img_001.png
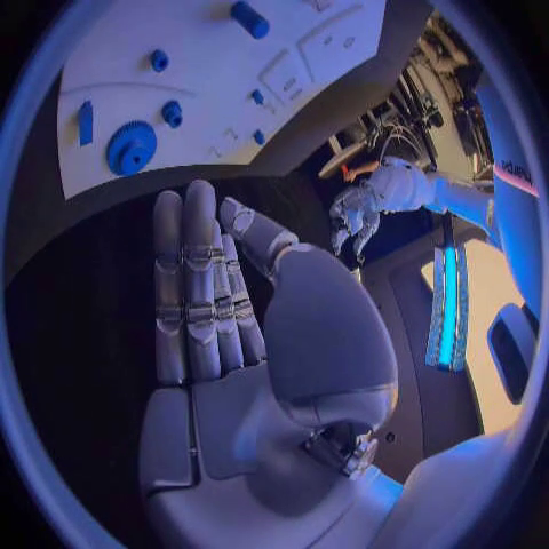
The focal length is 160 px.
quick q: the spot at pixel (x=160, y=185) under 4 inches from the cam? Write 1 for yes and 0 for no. 0
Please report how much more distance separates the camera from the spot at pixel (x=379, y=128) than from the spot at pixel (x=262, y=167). 14.4 inches
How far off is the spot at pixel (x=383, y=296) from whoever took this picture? 73.0 inches
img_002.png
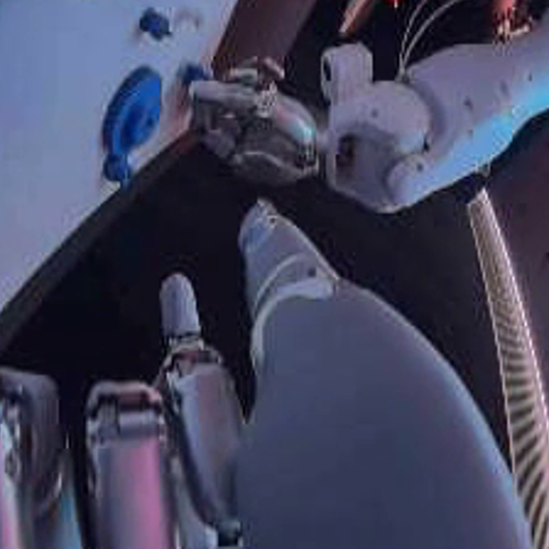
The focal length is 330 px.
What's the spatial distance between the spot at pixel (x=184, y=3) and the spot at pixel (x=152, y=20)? 2.0 inches
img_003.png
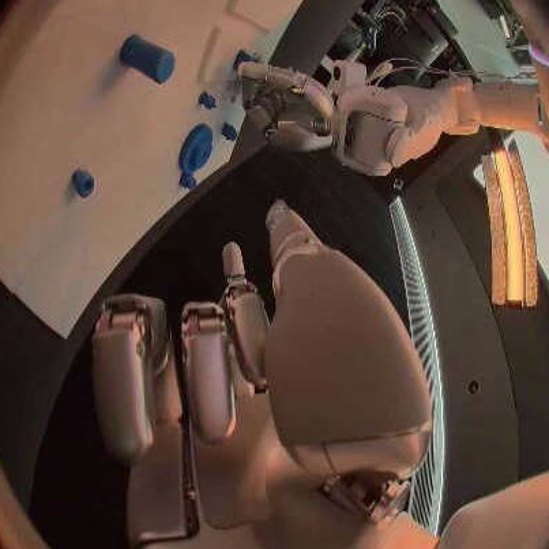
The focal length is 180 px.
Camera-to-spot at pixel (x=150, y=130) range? 5.4 inches
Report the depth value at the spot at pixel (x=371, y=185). 84.8 inches
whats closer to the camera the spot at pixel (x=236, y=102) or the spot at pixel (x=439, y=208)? the spot at pixel (x=236, y=102)
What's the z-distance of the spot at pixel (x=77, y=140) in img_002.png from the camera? 7.9 inches
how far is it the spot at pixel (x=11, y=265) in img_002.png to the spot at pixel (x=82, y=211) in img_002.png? 3.3 inches
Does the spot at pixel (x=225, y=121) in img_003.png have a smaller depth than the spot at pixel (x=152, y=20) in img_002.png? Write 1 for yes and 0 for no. 0
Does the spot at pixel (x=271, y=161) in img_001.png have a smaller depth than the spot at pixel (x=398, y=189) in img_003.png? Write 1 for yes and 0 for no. 1
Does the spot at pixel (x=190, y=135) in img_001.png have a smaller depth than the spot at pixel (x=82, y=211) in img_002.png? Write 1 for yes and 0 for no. 1
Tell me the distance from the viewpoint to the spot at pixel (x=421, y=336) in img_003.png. 49.0 inches
